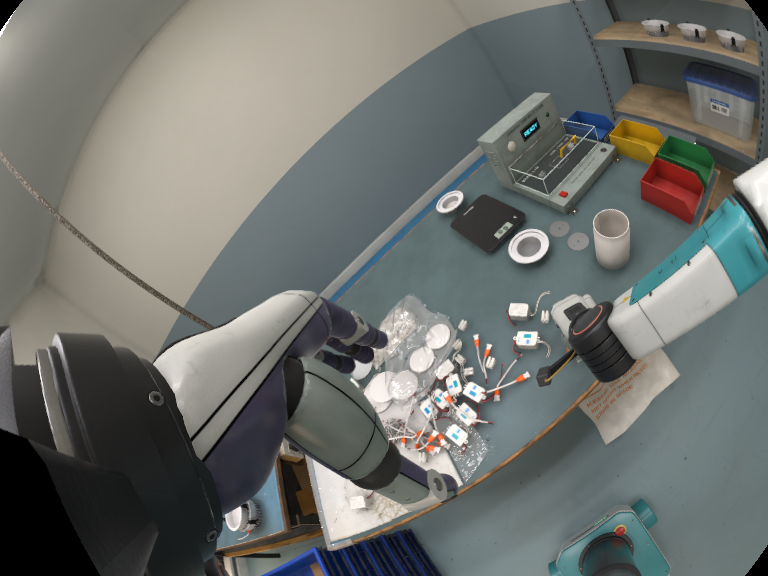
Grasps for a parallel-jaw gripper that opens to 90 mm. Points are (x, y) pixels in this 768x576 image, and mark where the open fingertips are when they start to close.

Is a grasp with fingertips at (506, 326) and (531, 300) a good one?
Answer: Yes

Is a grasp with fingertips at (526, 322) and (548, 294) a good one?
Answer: No

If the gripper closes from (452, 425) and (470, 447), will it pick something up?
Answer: Yes

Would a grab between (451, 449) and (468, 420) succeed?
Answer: No

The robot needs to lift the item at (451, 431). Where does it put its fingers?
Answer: [[447, 426], [475, 444]]

